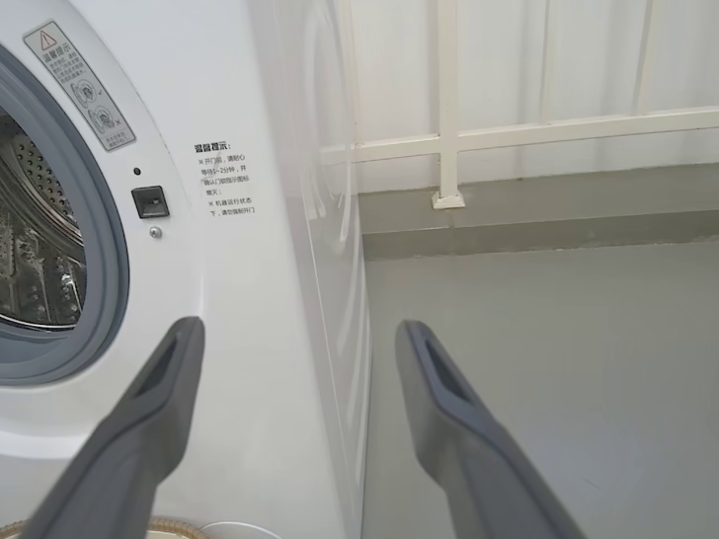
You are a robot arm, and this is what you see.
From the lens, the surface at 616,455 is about 25.5 inches away.
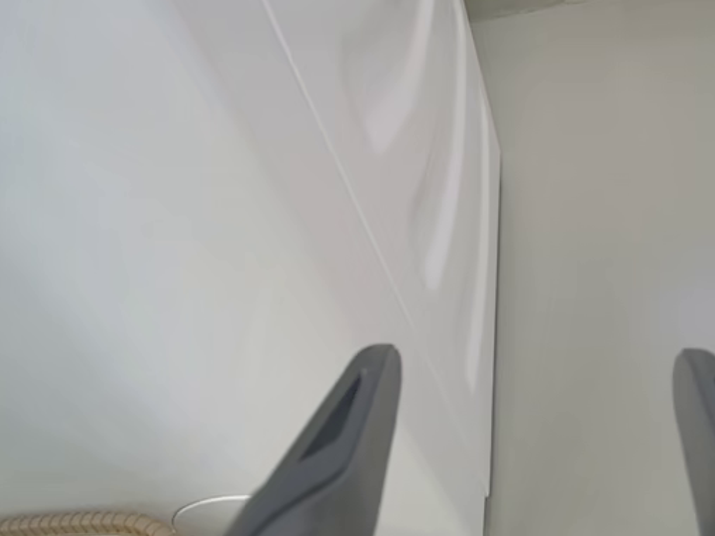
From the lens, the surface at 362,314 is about 10.5 inches away.
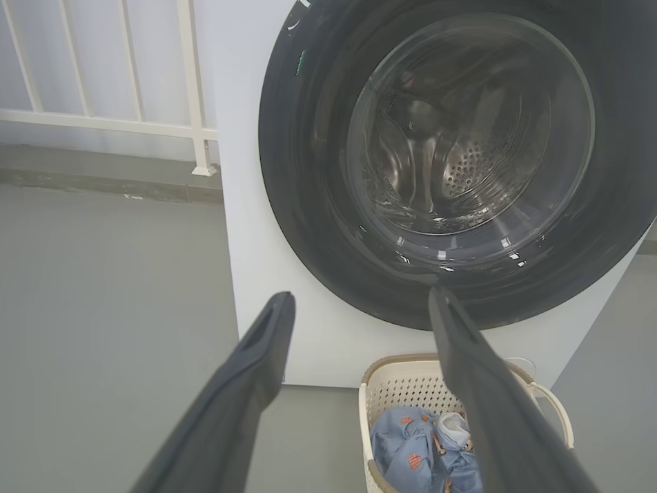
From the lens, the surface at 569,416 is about 23.6 inches away.
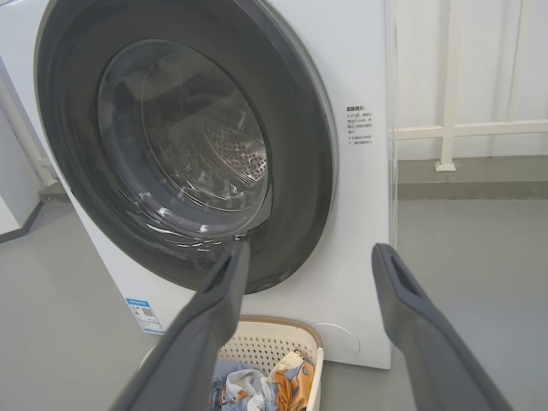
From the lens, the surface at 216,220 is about 21.9 inches away.
